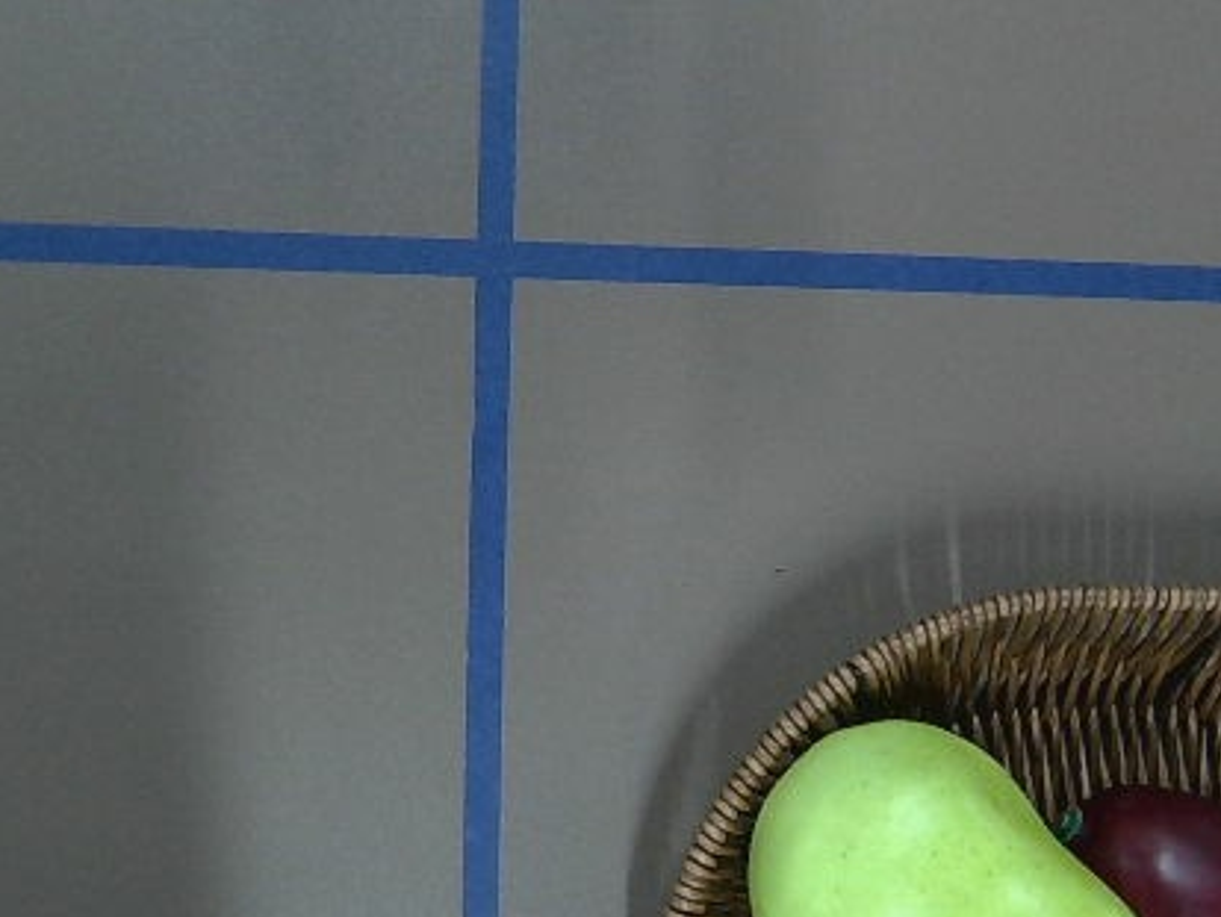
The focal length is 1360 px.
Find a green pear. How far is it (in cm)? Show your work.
Position in the image: (915, 888)
Endpoints: (749, 865), (1094, 876)
Size in pixels = √((1094 − 749)² + (876 − 865)²) = 345 px
Physical size ≈ 7.7 cm
Distance = focal length × physical size ÷ size in pixels = 1360 × 7.7 ÷ 345 = 30.4 cm
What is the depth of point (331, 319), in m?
0.364
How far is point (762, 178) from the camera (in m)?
0.373
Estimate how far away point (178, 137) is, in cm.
35.9
